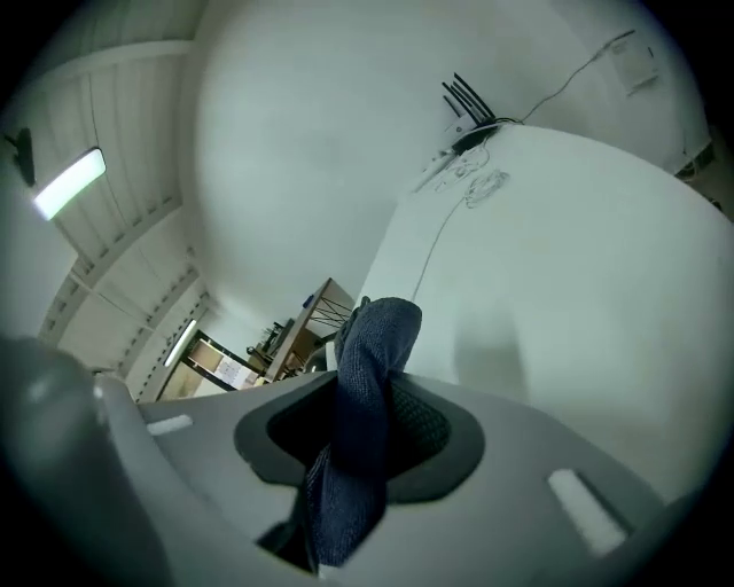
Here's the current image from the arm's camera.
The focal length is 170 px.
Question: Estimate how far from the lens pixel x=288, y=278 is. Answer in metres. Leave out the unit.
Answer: 1.71

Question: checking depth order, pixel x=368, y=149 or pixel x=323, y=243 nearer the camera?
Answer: pixel x=368, y=149

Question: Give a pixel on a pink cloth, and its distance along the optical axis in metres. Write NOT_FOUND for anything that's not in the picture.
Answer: NOT_FOUND

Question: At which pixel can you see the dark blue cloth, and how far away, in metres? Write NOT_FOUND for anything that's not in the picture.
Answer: x=379, y=331, 0.10 metres

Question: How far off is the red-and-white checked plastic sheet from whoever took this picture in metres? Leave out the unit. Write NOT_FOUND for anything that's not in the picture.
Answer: NOT_FOUND

